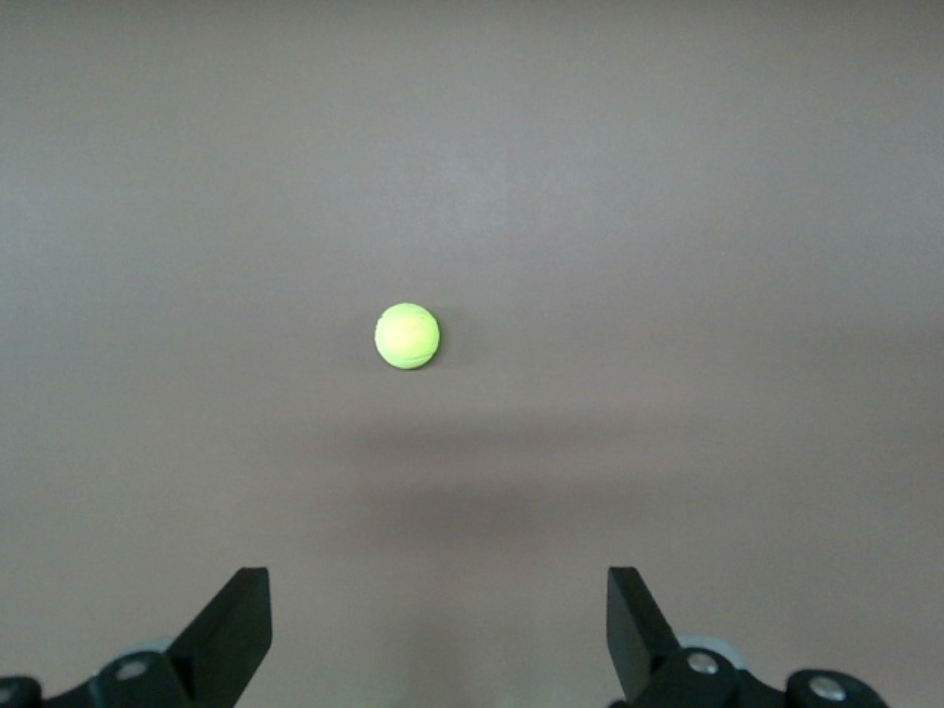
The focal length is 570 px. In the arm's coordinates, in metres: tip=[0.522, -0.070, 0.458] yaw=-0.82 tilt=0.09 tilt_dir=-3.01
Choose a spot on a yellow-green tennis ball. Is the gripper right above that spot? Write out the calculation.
Yellow-green tennis ball: pixel (407, 331)
Going straight down, the gripper lands at: (489, 349)
Gap right in the picture ≈ -0.079 m
Gap up in the picture ≈ 0.026 m
Picture right, in the arm's axes = (cos(yaw), sin(yaw)) = (cos(-0.82), sin(-0.82)) = (0.682, -0.731)
Picture up, in the arm's axes = (-sin(yaw), cos(yaw)) = (0.731, 0.682)
Move = gap right × picture right + gap up × picture up = -0.079 × (0.682, -0.731) + 0.026 × (0.731, 0.682) = (-0.035, 0.075) m
Goal = tip + move = (0.522, -0.070) + (-0.035, 0.075) = (0.487, 0.005) m
Distance to move = √((-0.035)² + 0.075²) = 0.083 m
Lined up (within 0.02 m)? 0.083 ≥ 0.02, so no
